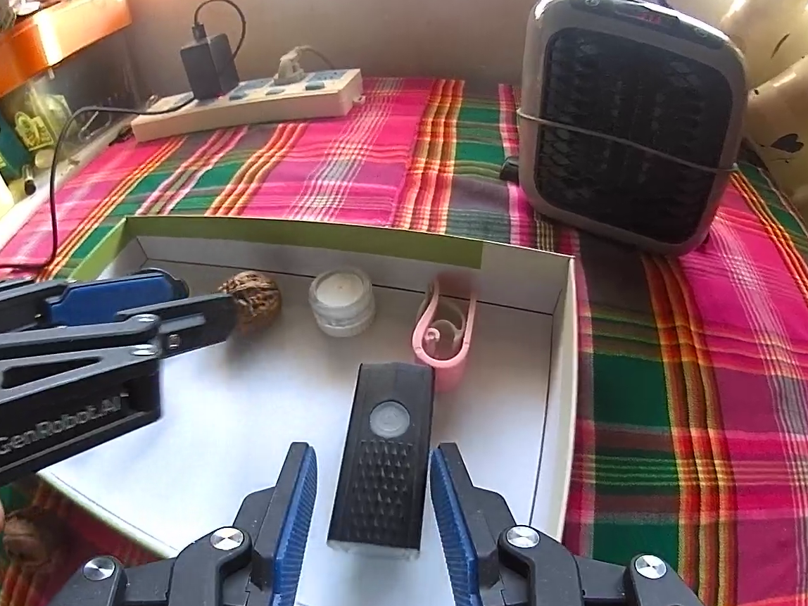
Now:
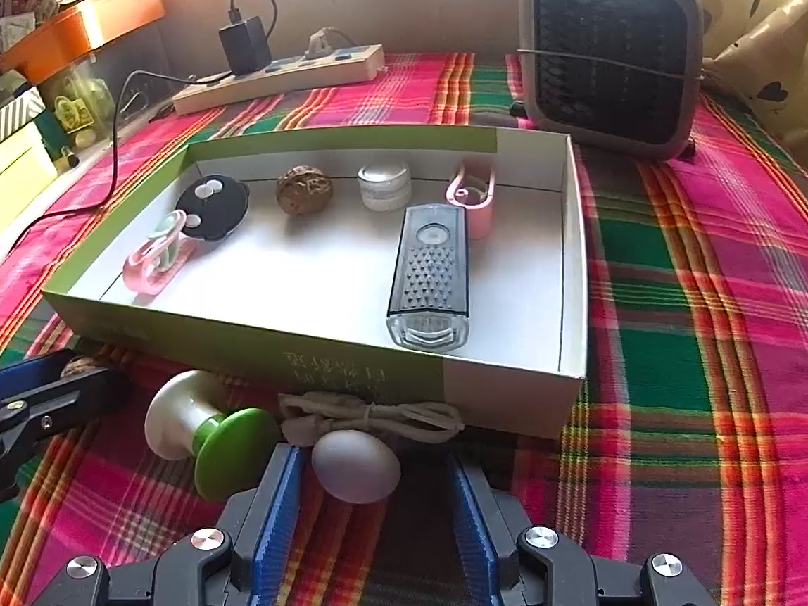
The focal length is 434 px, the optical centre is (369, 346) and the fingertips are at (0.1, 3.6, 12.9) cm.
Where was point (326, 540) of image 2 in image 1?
out of view
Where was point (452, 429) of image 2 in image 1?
out of view
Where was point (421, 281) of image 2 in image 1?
[369, 500]
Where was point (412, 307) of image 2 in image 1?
[355, 537]
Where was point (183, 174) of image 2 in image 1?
[122, 254]
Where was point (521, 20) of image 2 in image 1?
[525, 70]
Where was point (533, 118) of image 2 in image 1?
[528, 192]
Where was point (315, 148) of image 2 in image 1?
[267, 240]
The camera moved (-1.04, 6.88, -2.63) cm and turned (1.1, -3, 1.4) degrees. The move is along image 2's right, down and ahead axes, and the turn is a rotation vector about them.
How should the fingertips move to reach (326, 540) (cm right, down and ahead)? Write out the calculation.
Match in image 1: out of view, so can't triangulate
Estimated depth ≈ 12.1 cm
Right of the camera ≈ -1.3 cm
Down from the camera ≈ 5.8 cm
From the fingertips = (right, down, depth) - fingertips = (-1.3, 5.8, 12.1) - (0.1, 3.6, 12.9) = (-1.4, 2.2, -0.8) cm
Would closing now pinch that exact spot? no
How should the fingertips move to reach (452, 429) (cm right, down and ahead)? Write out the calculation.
Match in image 1: out of view, so can't triangulate
Estimated depth ≈ 12.0 cm
Right of the camera = (x - centre x) · depth / focal length = (452 - 369) · 12.0 / 434 = 2.3 cm
Down from the camera = (y - centre y) · depth / focal length = (429 - 346) · 12.0 / 434 = 2.3 cm
From the fingertips = (right, down, depth) - fingertips = (2.3, 2.3, 12.0) - (0.1, 3.6, 12.9) = (2.2, -1.3, -0.9) cm
Would closing now pinch that exact spot? maybe
